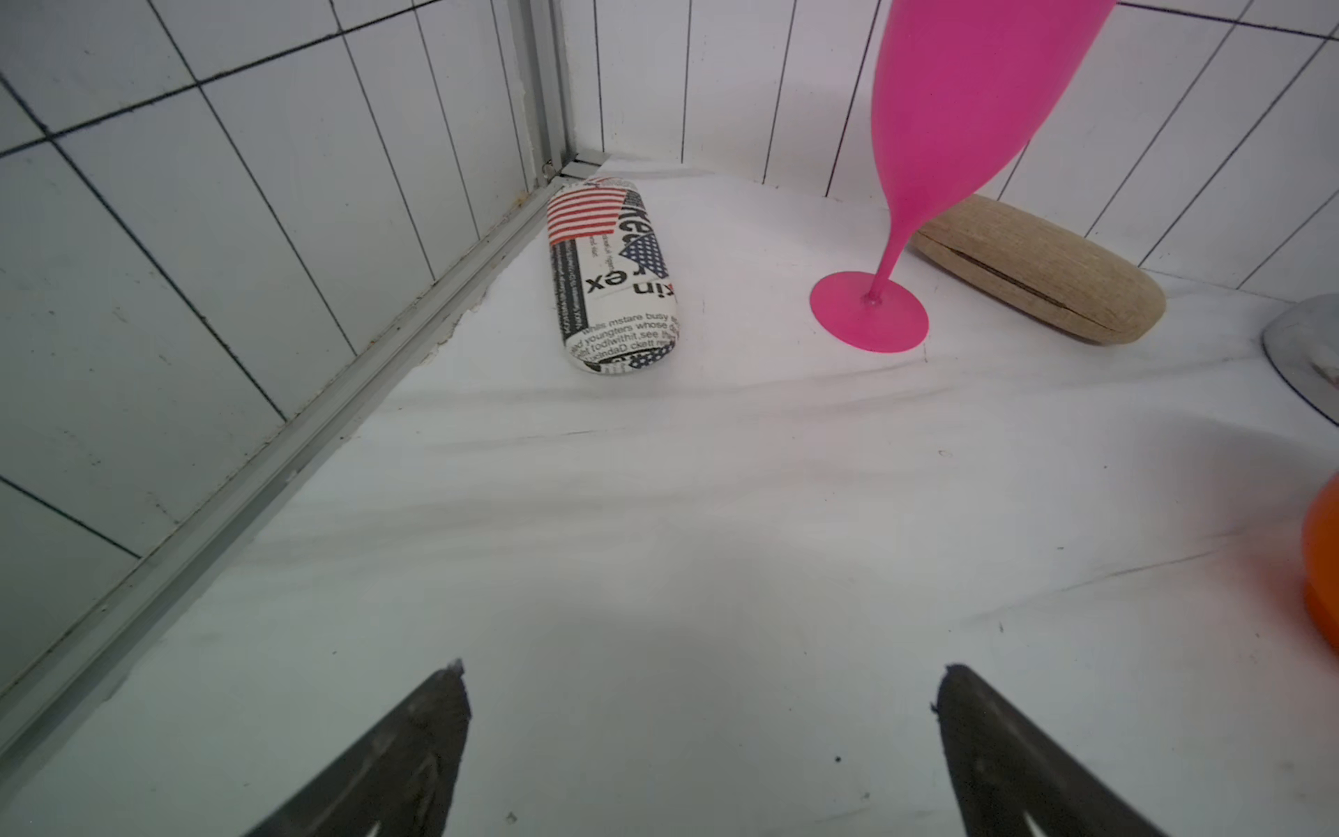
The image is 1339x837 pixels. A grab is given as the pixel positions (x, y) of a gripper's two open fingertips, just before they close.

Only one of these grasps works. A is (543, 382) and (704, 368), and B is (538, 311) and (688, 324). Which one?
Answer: B

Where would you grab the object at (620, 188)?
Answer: [[534, 281], [670, 271]]

